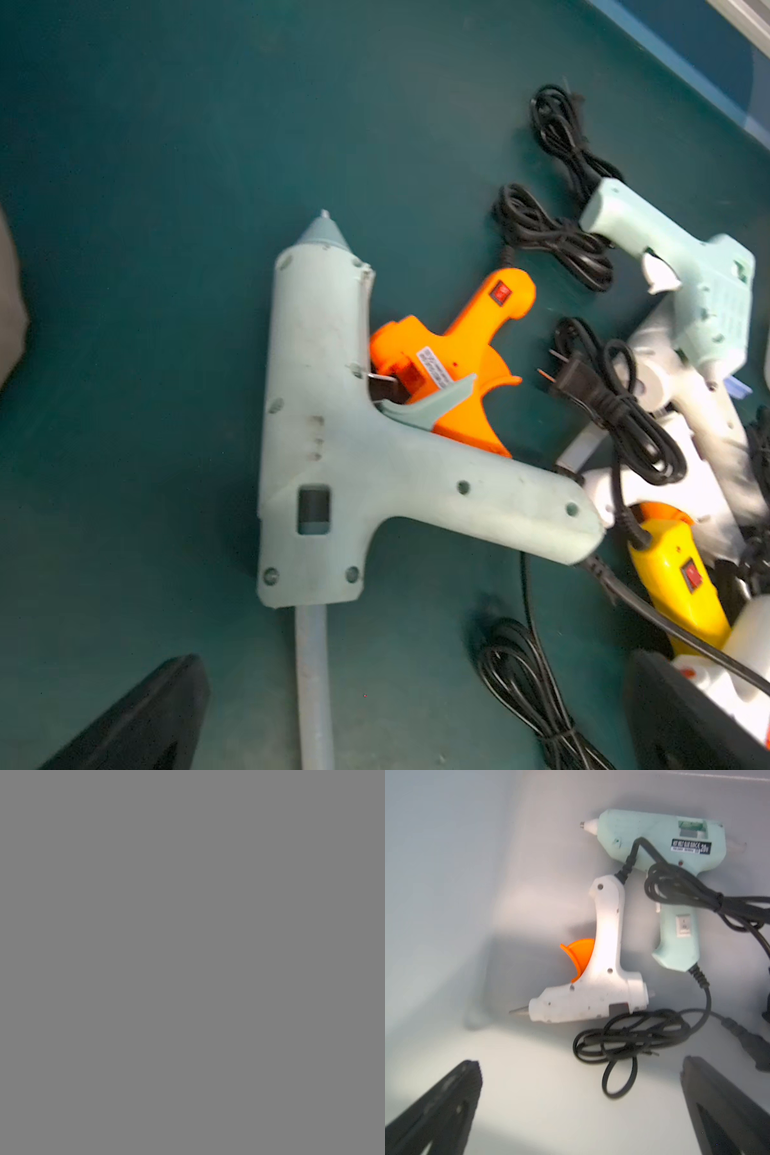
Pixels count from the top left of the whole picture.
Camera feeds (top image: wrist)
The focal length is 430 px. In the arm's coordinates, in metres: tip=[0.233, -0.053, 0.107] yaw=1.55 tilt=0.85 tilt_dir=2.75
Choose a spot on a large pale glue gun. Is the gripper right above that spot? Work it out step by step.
Large pale glue gun: pixel (318, 426)
Going straight down, the gripper lands at: (334, 604)
Gap right in the image: about -0.017 m
Gap up in the image: about 0.060 m
Image right, in the arm's axes = (cos(yaw), sin(yaw)) = (cos(1.55), sin(1.55)) = (0.021, 1.000)
Image up, in the arm's axes = (-sin(yaw), cos(yaw)) = (-1.000, 0.021)
Move = gap right * image right + gap up * image up = -0.017 * (0.021, 1.000) + 0.060 * (-1.000, 0.021) = (-0.060, -0.016) m
Goal = tip + move = (0.233, -0.053) + (-0.060, -0.016) = (0.173, -0.069) m
Distance to move = sqrt((-0.060)^2 + (-0.016)^2) = 0.062 m
Lined up (within 0.02 m)? 0.062 >= 0.02, so no
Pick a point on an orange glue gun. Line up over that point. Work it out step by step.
Orange glue gun: pixel (453, 360)
Going straight down, the gripper lands at: (334, 604)
Gap right in the image: about 0.046 m
Gap up in the image: about 0.100 m
Image right, in the arm's axes = (cos(yaw), sin(yaw)) = (cos(1.55), sin(1.55)) = (0.021, 1.000)
Image up, in the arm's axes = (-sin(yaw), cos(yaw)) = (-1.000, 0.021)
Move = gap right * image right + gap up * image up = 0.046 * (0.021, 1.000) + 0.100 * (-1.000, 0.021) = (-0.099, 0.048) m
Goal = tip + move = (0.233, -0.053) + (-0.099, 0.048) = (0.134, -0.005) m
Distance to move = sqrt((-0.099)^2 + 0.048^2) = 0.110 m
Lined up to begin with (within 0.02 m)? 0.110 >= 0.02, so no
